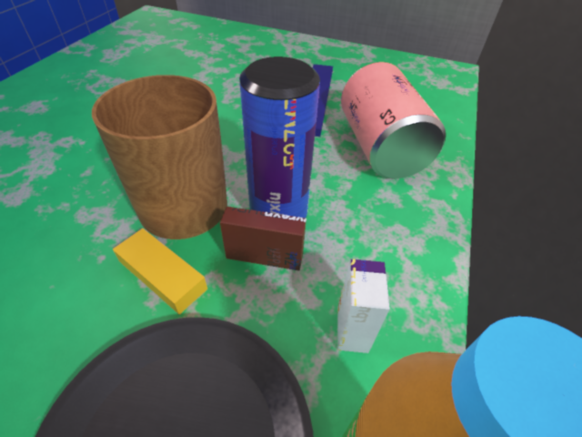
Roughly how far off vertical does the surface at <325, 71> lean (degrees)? ~90°.
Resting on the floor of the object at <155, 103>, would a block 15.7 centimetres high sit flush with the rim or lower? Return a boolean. False
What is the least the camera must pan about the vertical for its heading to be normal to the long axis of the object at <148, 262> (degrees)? ~39°.
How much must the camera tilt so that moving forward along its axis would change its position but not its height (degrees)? ~48°.
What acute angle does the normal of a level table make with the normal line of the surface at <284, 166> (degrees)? ~90°.
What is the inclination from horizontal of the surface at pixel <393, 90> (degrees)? ~10°.
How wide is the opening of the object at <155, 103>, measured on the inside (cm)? ~8.0 centimetres.
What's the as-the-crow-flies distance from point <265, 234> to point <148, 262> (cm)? ~9.2 centimetres.
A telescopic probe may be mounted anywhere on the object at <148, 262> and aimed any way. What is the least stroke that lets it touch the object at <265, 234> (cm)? ~2.9 centimetres.
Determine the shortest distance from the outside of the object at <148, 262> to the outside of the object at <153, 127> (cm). ~0.7 centimetres.
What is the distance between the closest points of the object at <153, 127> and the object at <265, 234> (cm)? ~2.4 centimetres.
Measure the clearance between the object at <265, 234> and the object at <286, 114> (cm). ~1.7 centimetres.
